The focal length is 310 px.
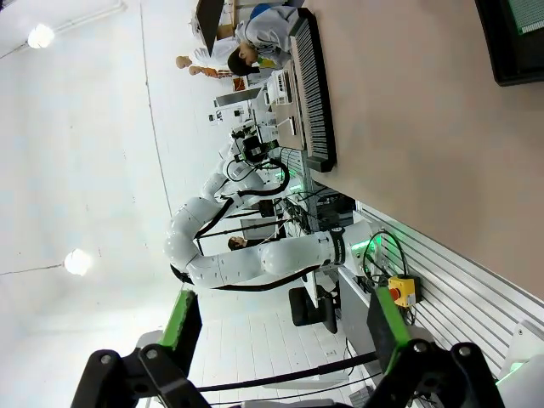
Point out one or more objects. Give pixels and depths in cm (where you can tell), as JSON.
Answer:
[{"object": "PCB", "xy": [529, 13]}, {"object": "tray", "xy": [510, 51], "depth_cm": 19.6}]

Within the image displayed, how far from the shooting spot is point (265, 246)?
3.336ft

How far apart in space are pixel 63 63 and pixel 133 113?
5.829ft

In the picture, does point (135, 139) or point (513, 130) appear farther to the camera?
point (135, 139)

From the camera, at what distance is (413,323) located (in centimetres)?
80.1

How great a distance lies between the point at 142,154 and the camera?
4.738 metres

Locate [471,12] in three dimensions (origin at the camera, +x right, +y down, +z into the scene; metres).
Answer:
(0.220, -0.221, 0.236)

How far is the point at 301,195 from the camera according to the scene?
6.911 ft

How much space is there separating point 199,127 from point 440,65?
15.792 feet

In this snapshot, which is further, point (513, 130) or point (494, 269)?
point (494, 269)

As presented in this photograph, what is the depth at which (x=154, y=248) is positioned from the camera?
5245 millimetres

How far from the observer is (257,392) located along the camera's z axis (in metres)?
2.627

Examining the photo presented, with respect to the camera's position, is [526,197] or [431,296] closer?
[526,197]

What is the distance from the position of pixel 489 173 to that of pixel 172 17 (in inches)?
210.26

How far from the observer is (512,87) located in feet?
0.716

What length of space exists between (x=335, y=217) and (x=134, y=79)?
4017mm

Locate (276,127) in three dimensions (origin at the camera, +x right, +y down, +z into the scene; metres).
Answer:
(0.031, -0.781, 2.783)

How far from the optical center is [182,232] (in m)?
1.030
